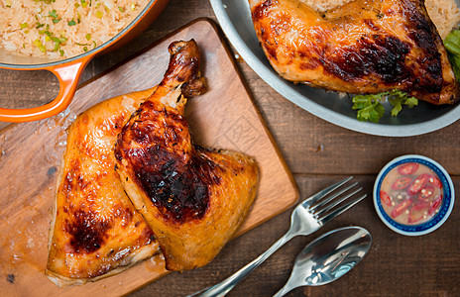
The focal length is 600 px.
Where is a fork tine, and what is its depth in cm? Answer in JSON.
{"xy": [324, 192], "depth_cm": 56.2}
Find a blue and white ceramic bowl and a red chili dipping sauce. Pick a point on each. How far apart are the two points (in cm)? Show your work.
Blue and white ceramic bowl: pixel (441, 210), depth ≈ 55.7 cm
Red chili dipping sauce: pixel (410, 193), depth ≈ 56.1 cm
Gap across the image ≈ 3.2 cm
Depth gap = 56.1 − 55.7 = 0.4 cm
Distance = √(gap across the image² + depth gap²) = √(3.2² + 0.4²) = 3.2 cm
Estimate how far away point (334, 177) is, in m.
0.57
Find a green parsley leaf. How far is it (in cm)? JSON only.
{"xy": [378, 108], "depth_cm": 51.3}
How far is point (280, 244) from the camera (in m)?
0.56
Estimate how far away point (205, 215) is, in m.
0.50
